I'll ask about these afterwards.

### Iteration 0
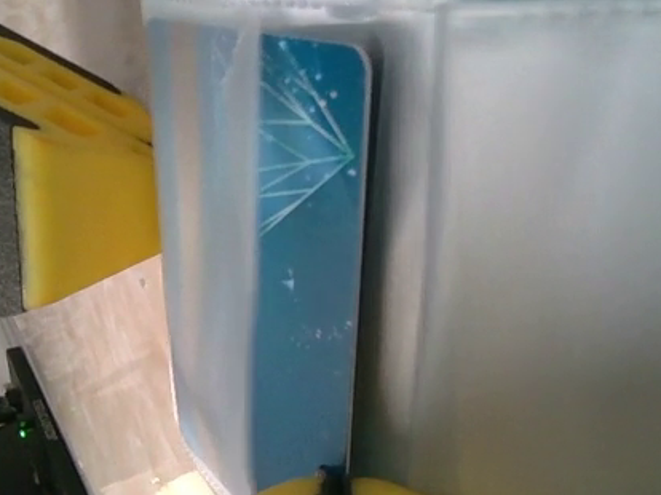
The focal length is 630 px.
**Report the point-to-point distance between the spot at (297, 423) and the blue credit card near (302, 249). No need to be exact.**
27 millimetres

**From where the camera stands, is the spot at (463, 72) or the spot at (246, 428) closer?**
the spot at (463, 72)

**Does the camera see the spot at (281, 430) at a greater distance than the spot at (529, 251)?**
yes


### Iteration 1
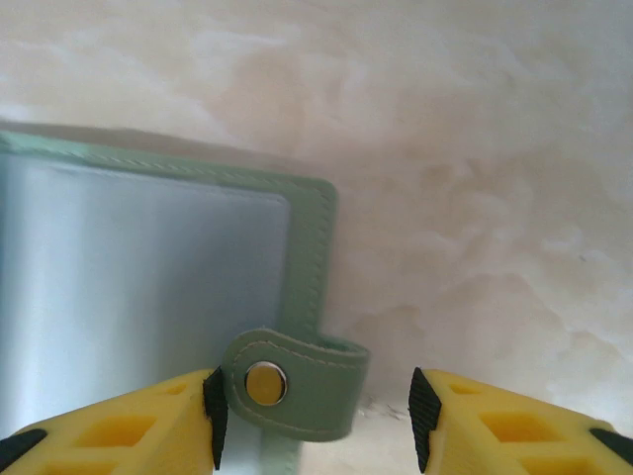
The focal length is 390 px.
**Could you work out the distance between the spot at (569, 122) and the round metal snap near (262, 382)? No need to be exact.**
111 millimetres

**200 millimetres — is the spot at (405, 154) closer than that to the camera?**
yes

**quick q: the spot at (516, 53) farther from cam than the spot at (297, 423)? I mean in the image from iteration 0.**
no

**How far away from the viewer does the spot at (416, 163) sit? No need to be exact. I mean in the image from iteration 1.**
105 millimetres

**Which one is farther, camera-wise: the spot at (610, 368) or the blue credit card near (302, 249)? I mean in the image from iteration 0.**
the blue credit card near (302, 249)

